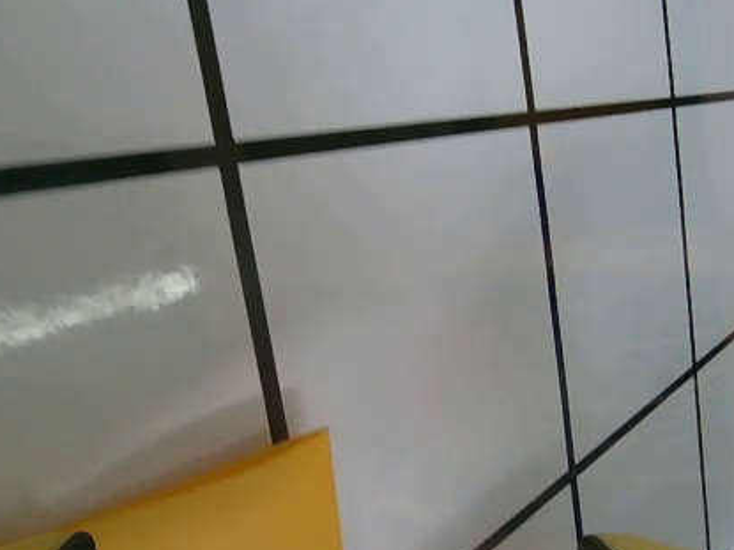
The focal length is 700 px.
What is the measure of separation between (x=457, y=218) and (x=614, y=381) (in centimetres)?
9.4

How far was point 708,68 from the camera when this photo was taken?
0.29 metres

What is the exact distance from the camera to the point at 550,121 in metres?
0.20

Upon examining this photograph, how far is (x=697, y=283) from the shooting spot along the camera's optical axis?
277 millimetres

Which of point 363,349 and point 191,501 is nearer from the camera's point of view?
point 191,501

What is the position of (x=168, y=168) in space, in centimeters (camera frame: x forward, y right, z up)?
(10.8, -3.1, 1.6)

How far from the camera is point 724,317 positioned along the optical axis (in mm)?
299

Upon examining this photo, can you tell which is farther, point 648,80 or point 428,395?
point 648,80

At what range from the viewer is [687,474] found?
0.877 ft

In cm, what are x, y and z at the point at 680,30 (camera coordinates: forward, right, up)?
(26.7, 11.5, 8.9)

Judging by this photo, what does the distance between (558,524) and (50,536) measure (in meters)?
0.15

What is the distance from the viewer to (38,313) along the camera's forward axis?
9.3 cm

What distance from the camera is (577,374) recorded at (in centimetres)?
20.4

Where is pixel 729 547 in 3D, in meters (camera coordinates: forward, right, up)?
(0.302, 0.156, -0.117)

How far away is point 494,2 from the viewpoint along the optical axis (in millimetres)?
177

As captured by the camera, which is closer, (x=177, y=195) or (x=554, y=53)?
(x=177, y=195)

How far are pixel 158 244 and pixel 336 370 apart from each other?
0.146 ft

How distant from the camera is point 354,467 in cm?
13.7

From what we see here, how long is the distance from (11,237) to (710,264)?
0.27 meters

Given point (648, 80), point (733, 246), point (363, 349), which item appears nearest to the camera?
point (363, 349)

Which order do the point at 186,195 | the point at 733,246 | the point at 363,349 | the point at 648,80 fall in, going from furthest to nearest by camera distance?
the point at 733,246, the point at 648,80, the point at 363,349, the point at 186,195

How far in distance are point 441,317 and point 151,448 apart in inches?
2.96
